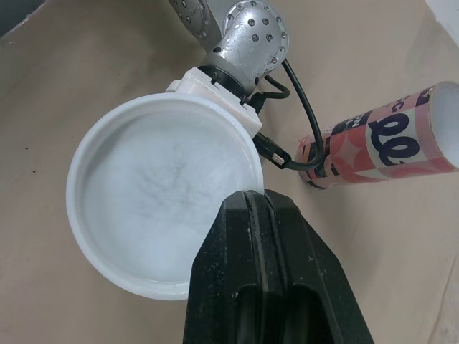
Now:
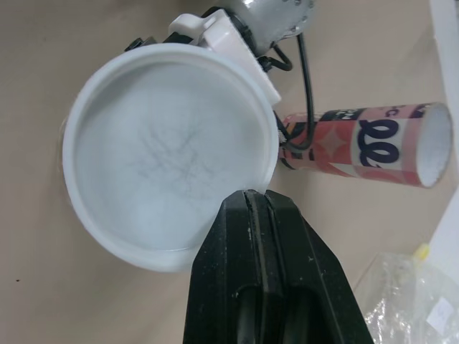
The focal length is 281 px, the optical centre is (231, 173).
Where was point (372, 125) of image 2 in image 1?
[382, 124]
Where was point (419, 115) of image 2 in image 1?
[425, 100]
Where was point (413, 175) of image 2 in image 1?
[442, 161]
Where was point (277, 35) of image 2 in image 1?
[258, 71]
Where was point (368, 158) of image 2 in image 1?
[389, 157]
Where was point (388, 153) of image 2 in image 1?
[407, 147]
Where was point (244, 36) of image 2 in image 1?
[231, 81]
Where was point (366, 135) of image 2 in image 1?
[379, 136]
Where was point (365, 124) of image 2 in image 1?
[375, 125]
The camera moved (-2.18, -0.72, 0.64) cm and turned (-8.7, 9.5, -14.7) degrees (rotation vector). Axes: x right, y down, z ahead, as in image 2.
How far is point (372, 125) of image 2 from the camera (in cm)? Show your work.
In image 1: (382, 124)
Lens distortion: small
With the camera's turn undone = (382, 124) rotated by (8.7, -9.5, 14.7) degrees = (342, 117)
Shift in x = 342 - 372 = -30 px
Pixels from centre = 342 - 231 = 111 px
Depth = (focal length * move right - pixels from centre * move ahead) / shift = (281 * (-2.18) - 111 * 0.64) / (-30) = (-612.58 - 71.04) / (-30) = -683.62 / (-30) = 22.8 cm
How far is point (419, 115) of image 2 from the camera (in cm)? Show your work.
In image 1: (425, 100)
Lens distortion: small
With the camera's turn undone = (425, 100) rotated by (8.7, -9.5, 14.7) degrees = (385, 106)
Shift in x = 385 - 419 = -34 px
Pixels from centre = 385 - 231 = 154 px
Depth = (focal length * move right - pixels from centre * move ahead) / shift = (281 * (-2.18) - 154 * 0.64) / (-34) = (-612.58 - 98.56) / (-34) = -711.14 / (-34) = 20.9 cm
